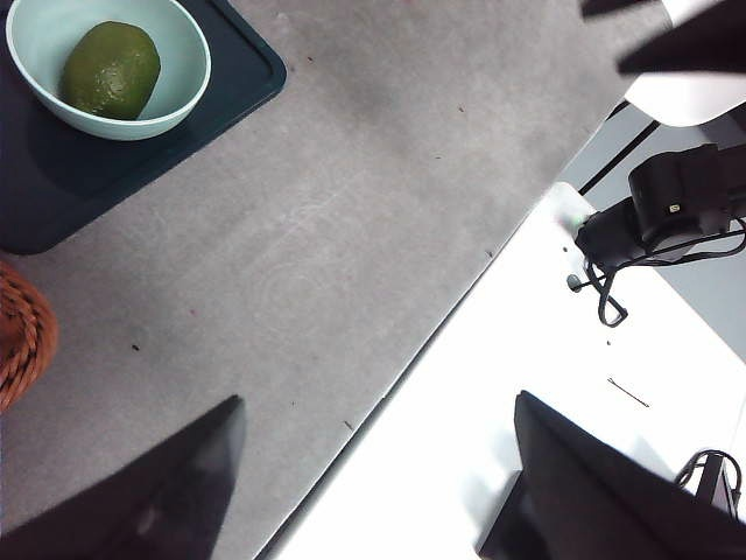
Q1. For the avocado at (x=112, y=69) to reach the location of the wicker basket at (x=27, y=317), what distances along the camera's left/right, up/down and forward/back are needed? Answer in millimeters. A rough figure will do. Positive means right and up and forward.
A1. -6, -160, -77

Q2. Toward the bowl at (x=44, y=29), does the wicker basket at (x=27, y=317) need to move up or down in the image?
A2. up

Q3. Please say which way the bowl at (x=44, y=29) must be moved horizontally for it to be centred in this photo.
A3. right

